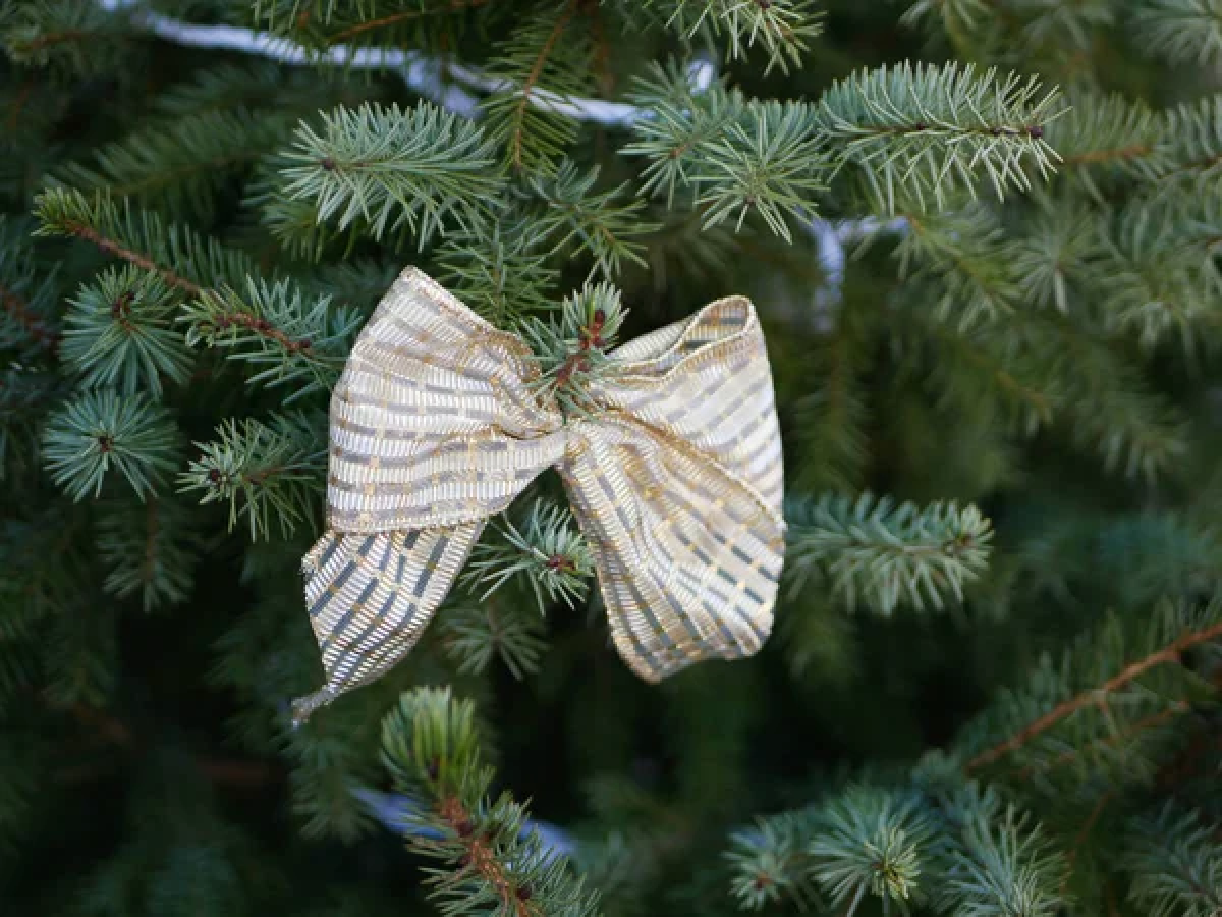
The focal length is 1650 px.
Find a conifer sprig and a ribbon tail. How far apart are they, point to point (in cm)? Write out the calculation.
Conifer sprig: at (937, 129), depth: about 42.3 cm
Ribbon tail: at (673, 549), depth: about 45.7 cm
Difference across the image: about 12.8 cm
Depth difference = 45.7 - 42.3 = 3.4 cm
Distance = sqrt(difference across the image^2 + depth difference^2) = sqrt(12.8^2 + 3.4^2) = 13.2 cm
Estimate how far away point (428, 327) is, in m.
0.414
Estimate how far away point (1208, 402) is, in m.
0.676
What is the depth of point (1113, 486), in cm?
67.4
